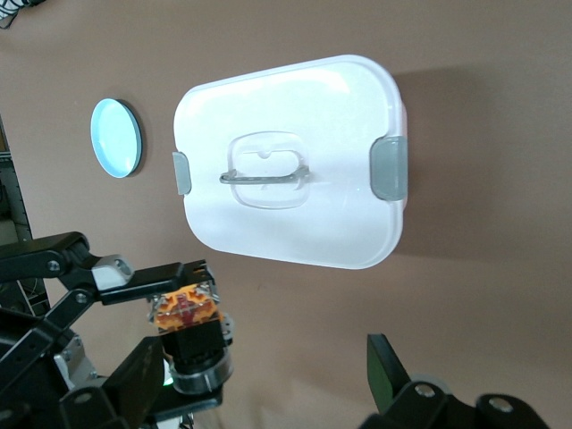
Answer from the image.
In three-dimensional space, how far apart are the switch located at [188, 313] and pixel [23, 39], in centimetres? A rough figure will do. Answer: Around 111 centimetres, point to point.
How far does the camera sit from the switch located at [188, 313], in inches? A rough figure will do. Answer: It's roughly 10 inches from the lens.
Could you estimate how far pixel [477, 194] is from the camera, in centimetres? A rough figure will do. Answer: Pixel [477, 194] sits about 45 centimetres away.
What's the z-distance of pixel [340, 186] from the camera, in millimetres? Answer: Looks like 386 millimetres.
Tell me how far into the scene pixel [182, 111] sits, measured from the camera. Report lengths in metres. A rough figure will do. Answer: Approximately 0.48 metres.
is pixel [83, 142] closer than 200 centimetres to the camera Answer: yes
